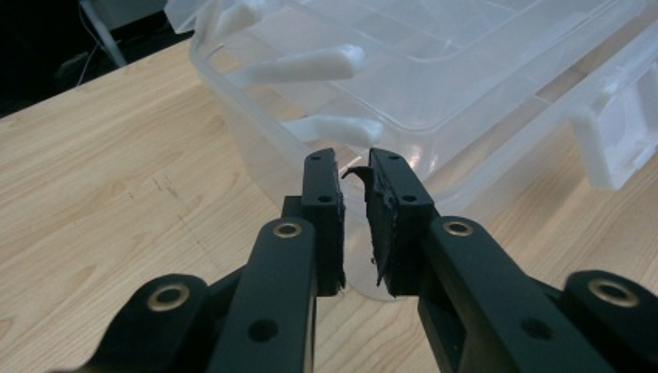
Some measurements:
Say how far the spot at pixel <638, 148> is from the spot at pixel <16, 283>. Use metres. Digits only. -> 0.398
Compute the norm of the vector from the spot at pixel <553, 275> to the spot at pixel <160, 39>. Use metres. Digits only. -> 2.005
Find the depth of the spot at pixel <553, 275>. Use metres. Digits only. -> 0.203
